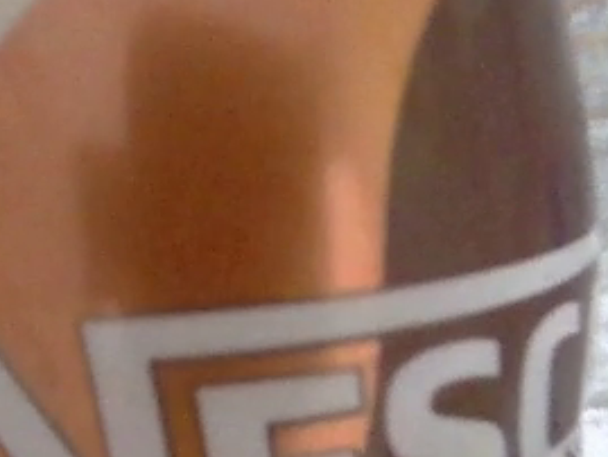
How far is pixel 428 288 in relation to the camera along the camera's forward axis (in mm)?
52

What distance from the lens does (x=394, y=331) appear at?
51 millimetres

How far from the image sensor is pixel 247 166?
48mm

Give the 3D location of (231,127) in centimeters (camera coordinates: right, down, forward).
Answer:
(-0.4, -0.5, 4.8)

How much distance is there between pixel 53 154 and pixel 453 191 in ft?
0.075

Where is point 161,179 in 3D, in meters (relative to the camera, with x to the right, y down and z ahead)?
(-0.008, -0.003, 0.047)

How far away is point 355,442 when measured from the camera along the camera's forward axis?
0.050 m

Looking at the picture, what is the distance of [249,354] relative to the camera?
0.048 meters

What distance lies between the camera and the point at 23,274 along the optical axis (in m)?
0.047

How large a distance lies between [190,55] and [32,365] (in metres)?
0.019

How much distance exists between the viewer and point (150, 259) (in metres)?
0.047

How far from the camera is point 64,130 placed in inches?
1.85

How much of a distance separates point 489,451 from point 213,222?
0.023m

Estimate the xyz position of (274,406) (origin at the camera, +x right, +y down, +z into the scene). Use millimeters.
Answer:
(-2, 10, 48)

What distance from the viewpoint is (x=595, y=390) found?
119mm

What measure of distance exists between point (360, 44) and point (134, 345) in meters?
0.020
